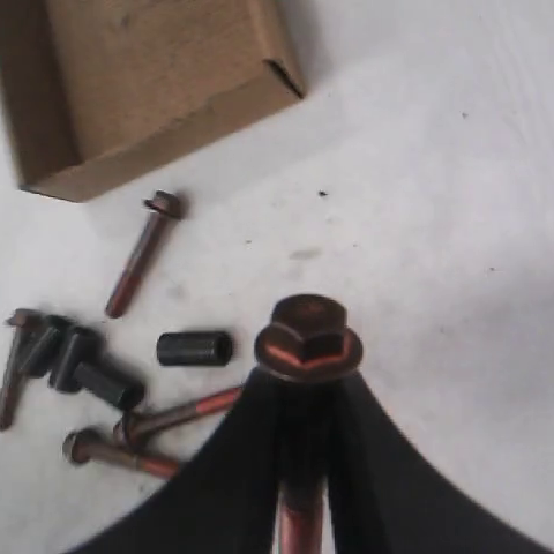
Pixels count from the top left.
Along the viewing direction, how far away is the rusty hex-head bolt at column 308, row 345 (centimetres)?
9.8 centimetres

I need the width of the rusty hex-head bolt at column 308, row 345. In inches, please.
0.8 inches

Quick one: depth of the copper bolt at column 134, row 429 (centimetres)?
32.1 centimetres

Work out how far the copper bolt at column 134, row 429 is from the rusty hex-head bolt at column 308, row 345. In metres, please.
0.258 metres

